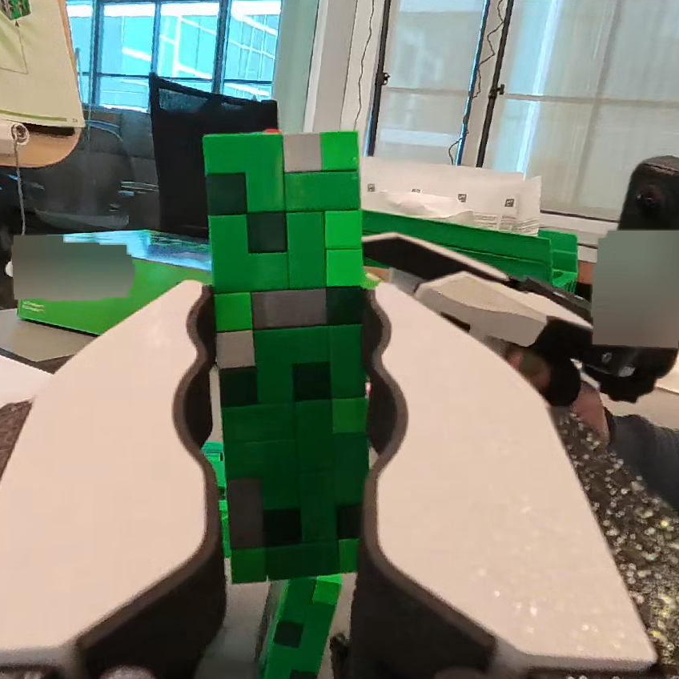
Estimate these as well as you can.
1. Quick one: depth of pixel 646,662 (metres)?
Somewhere near 0.065 metres.
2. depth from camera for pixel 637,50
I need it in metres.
Pixel 637,50 sits about 3.967 metres away.
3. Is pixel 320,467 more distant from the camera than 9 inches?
No
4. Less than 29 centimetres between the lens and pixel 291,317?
Yes
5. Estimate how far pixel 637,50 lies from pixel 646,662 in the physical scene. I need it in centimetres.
Best guess: 460.6 centimetres.
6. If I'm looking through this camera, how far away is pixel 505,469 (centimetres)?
It's about 8.5 centimetres away.
